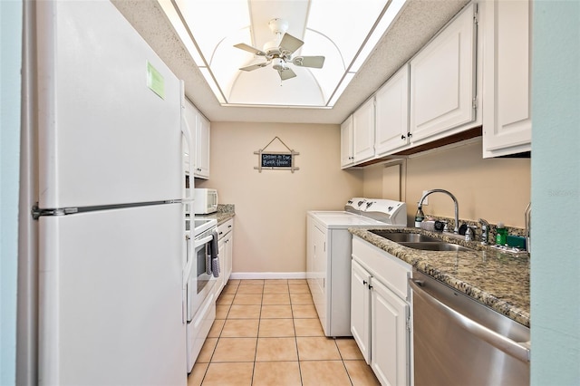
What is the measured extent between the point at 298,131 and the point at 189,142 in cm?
254

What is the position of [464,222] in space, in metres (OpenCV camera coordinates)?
(1.18, 0.20, 1.70)

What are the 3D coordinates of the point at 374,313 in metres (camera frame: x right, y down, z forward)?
(0.54, 0.77, 1.60)

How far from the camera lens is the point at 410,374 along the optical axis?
3.96ft

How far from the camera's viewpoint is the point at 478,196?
162 cm

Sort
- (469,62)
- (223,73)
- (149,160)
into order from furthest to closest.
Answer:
(223,73) → (469,62) → (149,160)

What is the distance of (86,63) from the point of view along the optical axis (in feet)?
1.96

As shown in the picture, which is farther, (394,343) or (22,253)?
(394,343)

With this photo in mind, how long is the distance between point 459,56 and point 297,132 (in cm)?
245

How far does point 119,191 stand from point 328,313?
1.95 m

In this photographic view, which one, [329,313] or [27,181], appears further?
[329,313]

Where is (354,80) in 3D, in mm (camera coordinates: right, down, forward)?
(567, -987, 2199)

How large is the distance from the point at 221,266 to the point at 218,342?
84cm

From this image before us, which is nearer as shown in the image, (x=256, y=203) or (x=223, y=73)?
(x=223, y=73)

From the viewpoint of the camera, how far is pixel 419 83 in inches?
65.9

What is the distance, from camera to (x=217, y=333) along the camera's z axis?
2213 mm

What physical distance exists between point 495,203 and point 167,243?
1791 millimetres

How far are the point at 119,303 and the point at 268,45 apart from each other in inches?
72.8

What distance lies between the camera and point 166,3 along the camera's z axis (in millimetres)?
1396

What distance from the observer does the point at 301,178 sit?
12.0 feet

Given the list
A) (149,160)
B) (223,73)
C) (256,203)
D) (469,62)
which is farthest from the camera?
(256,203)

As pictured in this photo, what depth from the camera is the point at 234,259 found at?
360 cm

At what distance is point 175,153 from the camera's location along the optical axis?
1.13 m
